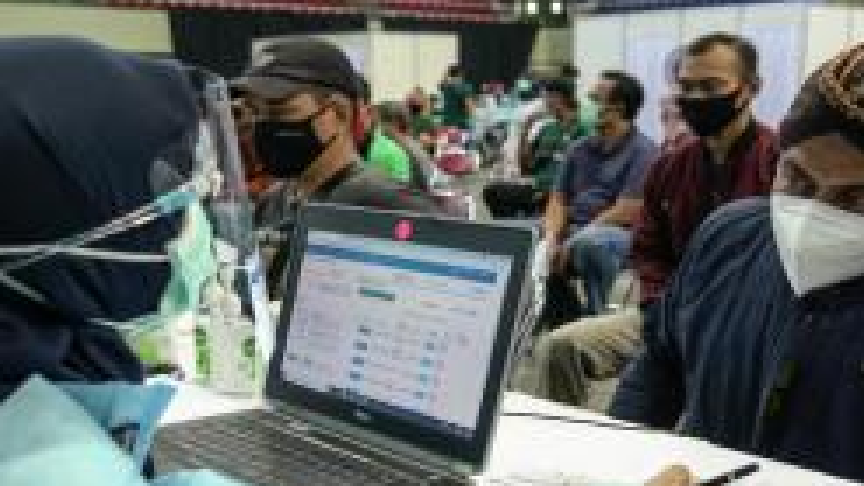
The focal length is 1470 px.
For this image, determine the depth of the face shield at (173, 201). 101.3 centimetres
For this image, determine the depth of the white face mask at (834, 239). 136.2 centimetres
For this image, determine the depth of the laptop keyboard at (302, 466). 125.6 centimetres
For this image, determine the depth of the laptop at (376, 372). 130.4 centimetres
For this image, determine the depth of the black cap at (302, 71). 203.8 centimetres
